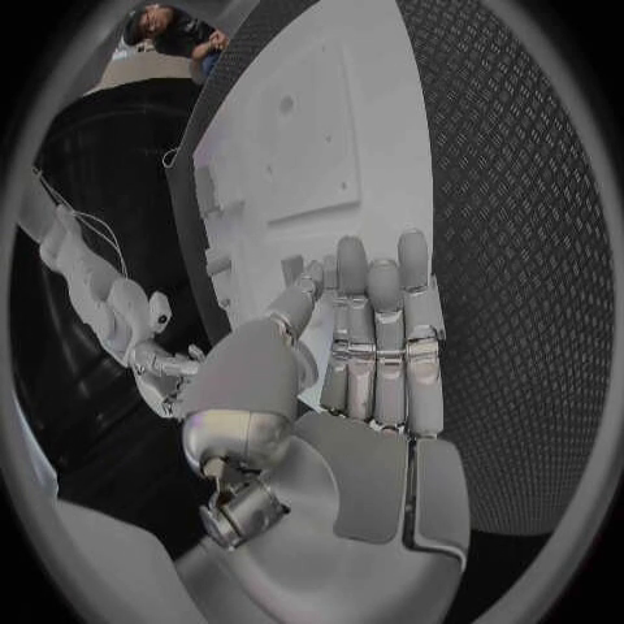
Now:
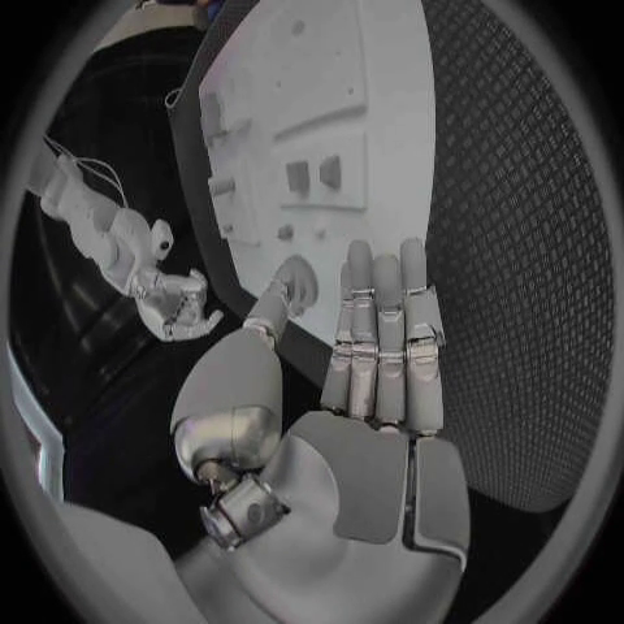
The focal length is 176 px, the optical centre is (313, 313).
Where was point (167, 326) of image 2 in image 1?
[166, 404]
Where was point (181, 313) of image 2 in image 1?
[180, 390]
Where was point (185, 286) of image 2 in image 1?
[183, 370]
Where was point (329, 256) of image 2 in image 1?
[328, 344]
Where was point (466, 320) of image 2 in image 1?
[465, 397]
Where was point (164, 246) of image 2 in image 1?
[162, 319]
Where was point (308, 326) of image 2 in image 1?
[310, 403]
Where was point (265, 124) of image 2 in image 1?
[259, 208]
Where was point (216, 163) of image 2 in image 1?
[212, 236]
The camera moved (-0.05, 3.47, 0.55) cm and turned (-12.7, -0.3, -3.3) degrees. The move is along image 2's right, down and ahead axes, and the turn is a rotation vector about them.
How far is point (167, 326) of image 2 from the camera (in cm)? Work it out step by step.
Same point in image 1: (166, 404)
Lens distortion: too large to triangulate
Depth ~ 20.9 cm
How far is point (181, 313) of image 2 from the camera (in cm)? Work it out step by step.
Same point in image 1: (180, 390)
Lens distortion: too large to triangulate
Depth ~ 22.9 cm
